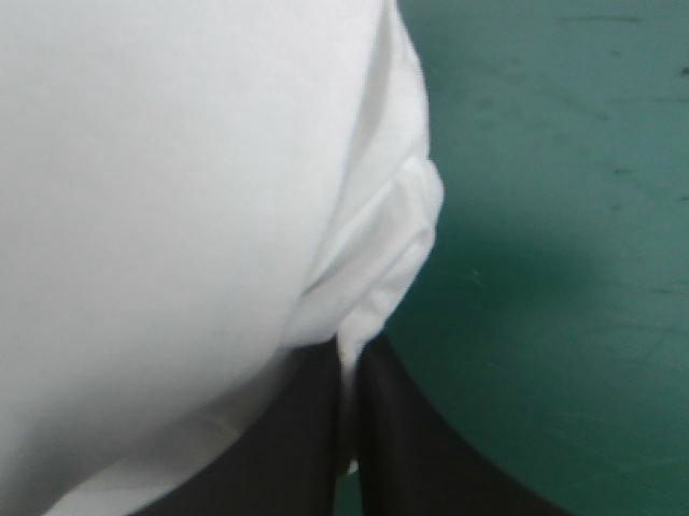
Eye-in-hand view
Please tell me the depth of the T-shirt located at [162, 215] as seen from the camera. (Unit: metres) 0.102 m.
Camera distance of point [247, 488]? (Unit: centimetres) 6.4 cm.
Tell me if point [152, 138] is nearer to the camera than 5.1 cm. No.
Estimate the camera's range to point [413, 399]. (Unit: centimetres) 9.0 cm.
